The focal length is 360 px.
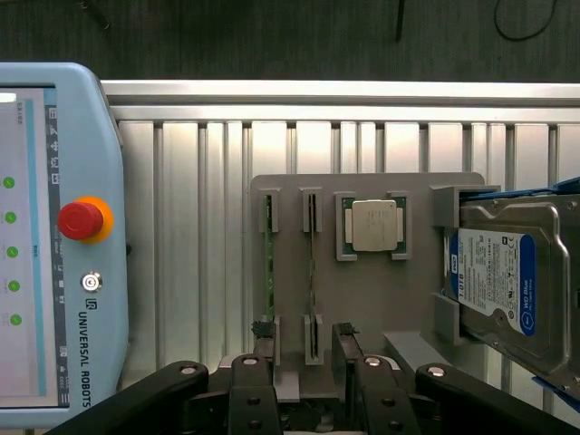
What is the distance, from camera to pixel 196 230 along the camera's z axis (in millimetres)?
320

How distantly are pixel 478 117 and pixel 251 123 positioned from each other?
0.675 ft

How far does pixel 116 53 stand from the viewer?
1159mm

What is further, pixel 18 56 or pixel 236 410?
pixel 18 56

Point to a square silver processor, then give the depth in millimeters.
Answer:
(373,224), 301 millimeters

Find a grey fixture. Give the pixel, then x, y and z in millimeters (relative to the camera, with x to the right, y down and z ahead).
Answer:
(417, 300), at (114, 70, 317)

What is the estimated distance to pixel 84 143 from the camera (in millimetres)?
277

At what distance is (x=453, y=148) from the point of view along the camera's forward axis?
1.056 ft

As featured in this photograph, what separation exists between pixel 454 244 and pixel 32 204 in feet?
1.122

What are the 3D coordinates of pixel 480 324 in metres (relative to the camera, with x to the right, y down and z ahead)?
(0.137, 0.074, 0.253)

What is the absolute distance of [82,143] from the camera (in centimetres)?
27.7

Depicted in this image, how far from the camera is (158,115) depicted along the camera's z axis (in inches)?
12.47

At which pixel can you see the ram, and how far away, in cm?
(313, 263), 30.9 cm

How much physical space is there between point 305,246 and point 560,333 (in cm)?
18.6

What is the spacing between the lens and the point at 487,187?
0.277 m

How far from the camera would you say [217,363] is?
0.323 metres

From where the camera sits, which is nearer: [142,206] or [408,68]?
[142,206]

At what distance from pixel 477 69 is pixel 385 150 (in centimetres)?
112.0

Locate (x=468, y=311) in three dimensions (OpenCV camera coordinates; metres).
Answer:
(0.137, 0.069, 0.271)

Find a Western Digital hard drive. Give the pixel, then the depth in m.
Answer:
(507, 273), 0.221 m

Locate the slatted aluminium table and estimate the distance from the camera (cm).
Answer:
[182, 227], 32.0 cm

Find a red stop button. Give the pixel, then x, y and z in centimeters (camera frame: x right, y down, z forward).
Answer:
(80, 220), at (-15.4, -0.1, 26.1)
